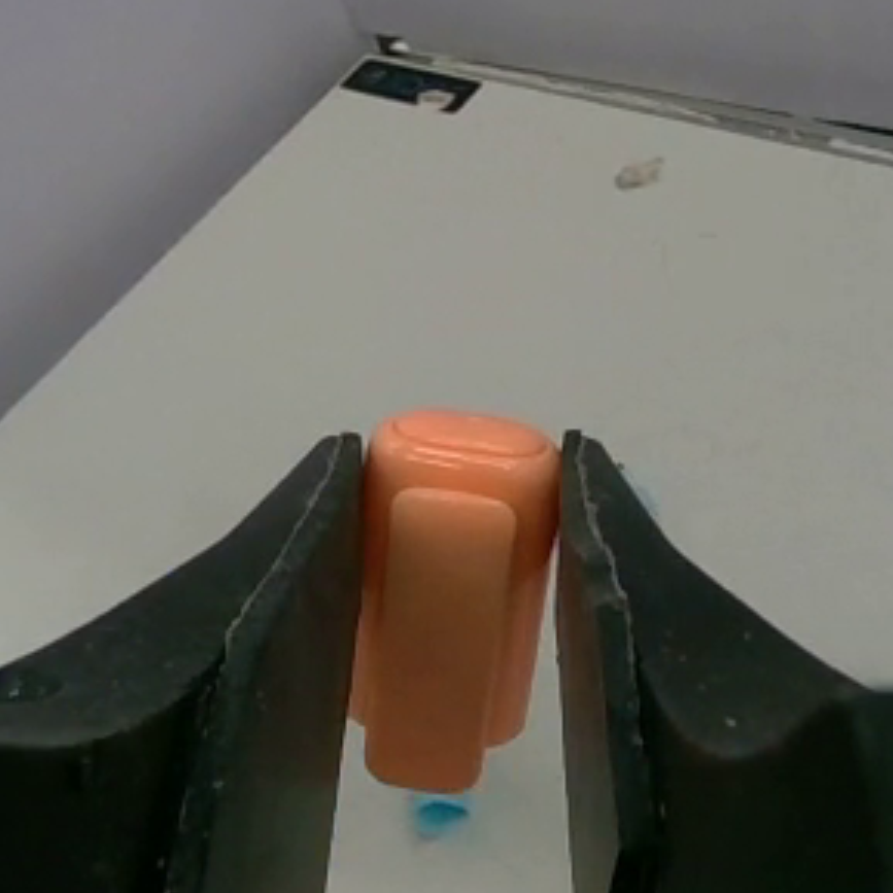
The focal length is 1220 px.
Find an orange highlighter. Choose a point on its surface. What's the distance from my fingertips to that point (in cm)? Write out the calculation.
Where the fingertips would meet: pixel (462, 471), depth ≈ 14.9 cm
Orange highlighter: pixel (461, 489), depth ≈ 13.5 cm
Ahead = object depth - fingertip depth = 13.5 - 14.9 = -1.4 cm
Right of the fingertips ≈ 0.1 cm
Down from the fingertips ≈ 0.1 cm
Distance = sqrt(ahead^2 + right^2 + down^2) = sqrt((-1.4)^2 + 0.1^2 + 0.1^2) = 1.4 cm
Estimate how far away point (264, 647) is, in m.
0.085
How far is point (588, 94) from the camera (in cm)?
78.2
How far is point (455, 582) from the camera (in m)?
0.137
